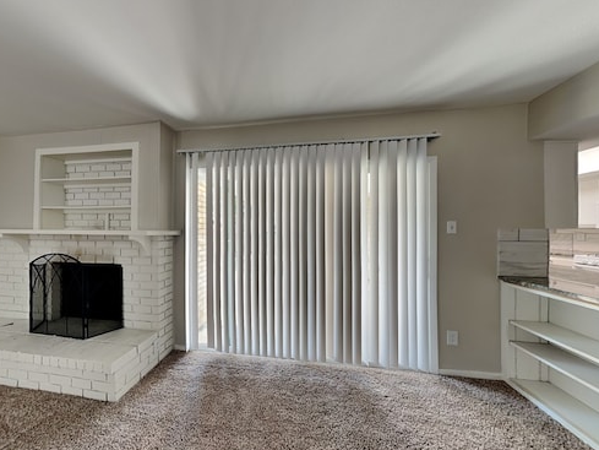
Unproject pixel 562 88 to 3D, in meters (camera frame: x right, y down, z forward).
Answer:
(1.81, -0.93, 2.14)

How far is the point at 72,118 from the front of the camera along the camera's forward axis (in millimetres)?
2422

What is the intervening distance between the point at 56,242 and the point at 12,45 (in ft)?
6.48

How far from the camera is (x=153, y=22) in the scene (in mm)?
1356

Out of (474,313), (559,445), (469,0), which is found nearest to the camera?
(469,0)

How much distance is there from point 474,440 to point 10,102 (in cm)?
406

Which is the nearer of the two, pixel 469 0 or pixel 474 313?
pixel 469 0

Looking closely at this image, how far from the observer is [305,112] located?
2.47 m

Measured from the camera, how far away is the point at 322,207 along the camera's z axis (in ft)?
8.31

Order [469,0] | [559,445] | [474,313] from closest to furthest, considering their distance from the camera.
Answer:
[469,0] < [559,445] < [474,313]

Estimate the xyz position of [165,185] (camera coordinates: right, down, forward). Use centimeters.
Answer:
(-131, -37, 263)

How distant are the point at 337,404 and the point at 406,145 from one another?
83.4 inches

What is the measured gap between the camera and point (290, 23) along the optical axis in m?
1.43

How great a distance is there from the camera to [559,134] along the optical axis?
231 centimetres

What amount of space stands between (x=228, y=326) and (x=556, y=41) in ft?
9.78

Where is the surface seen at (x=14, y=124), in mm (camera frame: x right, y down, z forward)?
(-2751, -961, 2509)

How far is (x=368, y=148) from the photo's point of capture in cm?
254

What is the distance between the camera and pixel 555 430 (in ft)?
5.89

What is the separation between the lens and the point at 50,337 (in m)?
2.27

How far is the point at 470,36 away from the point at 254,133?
1.73m

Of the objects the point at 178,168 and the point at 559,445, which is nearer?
the point at 559,445

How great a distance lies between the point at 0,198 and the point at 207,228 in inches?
92.5

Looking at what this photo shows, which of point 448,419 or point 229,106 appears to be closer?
point 448,419
